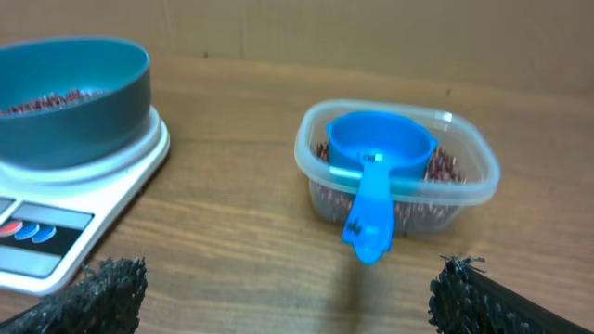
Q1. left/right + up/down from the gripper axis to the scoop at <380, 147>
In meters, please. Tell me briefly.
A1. Shift 0.084 m right and 0.036 m down.

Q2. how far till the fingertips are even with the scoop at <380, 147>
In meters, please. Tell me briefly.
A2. Something like 0.207 m.

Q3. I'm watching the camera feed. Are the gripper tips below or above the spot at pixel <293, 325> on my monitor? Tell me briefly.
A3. In the image, the gripper tips are above the spot at pixel <293, 325>.

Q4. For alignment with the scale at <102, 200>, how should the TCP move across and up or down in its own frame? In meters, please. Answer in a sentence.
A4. It's 0.164 m left and 0.061 m down in the gripper's frame.

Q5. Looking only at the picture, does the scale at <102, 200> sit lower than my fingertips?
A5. No.

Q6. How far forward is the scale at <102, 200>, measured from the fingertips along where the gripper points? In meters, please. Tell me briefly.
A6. About 0.145 m.

